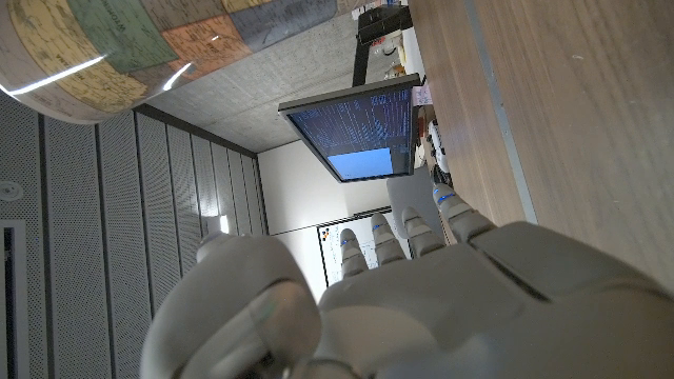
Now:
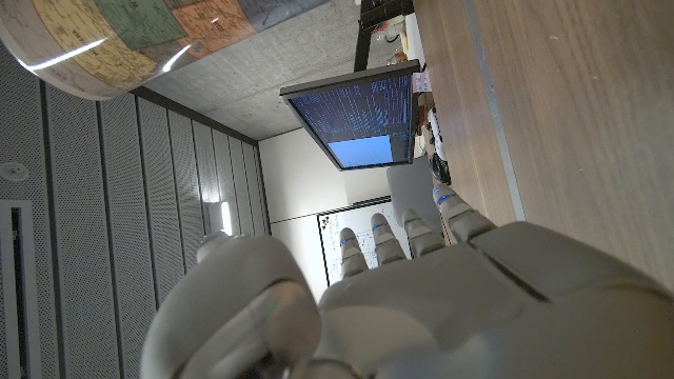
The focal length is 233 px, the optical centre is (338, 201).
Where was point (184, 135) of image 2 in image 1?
[183, 149]
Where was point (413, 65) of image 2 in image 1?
[413, 79]
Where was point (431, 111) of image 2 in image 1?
[431, 123]
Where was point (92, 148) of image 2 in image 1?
[89, 165]
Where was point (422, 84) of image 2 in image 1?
[423, 98]
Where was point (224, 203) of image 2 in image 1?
[223, 217]
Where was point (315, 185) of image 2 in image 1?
[315, 196]
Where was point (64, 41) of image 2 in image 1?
[48, 66]
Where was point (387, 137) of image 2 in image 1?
[387, 149]
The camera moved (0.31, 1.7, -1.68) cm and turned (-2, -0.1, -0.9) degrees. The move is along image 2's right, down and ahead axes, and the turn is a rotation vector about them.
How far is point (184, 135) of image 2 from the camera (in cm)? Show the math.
Same point in image 1: (183, 149)
Lens distortion: small
Without the rotation = (183, 149) rotated by (2, 0.1, 0.9) degrees = (183, 138)
Parallax in y = 138 - 135 = 3 px, too small to triangulate
Depth by eye ~ 169.4 cm
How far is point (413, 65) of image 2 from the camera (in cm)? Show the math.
Same point in image 1: (413, 79)
Lens distortion: small, but non-square pixels can throw off triangulation
Depth by eye ~ 55.8 cm
